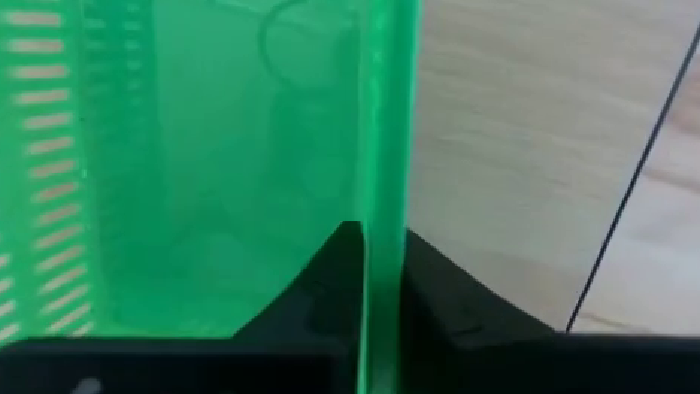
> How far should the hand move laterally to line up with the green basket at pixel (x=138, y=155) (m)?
left 0.084 m
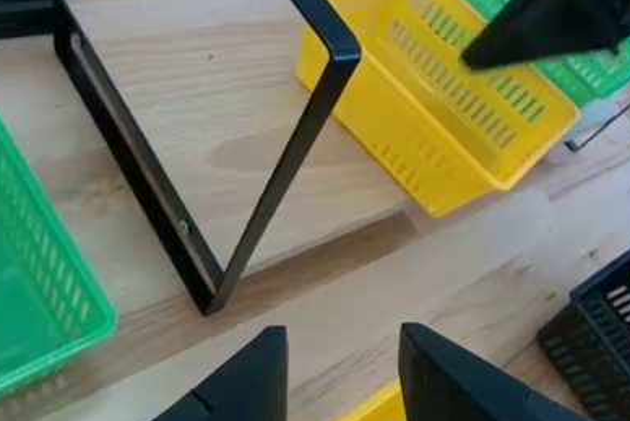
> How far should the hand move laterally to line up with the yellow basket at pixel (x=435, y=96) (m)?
right 0.092 m
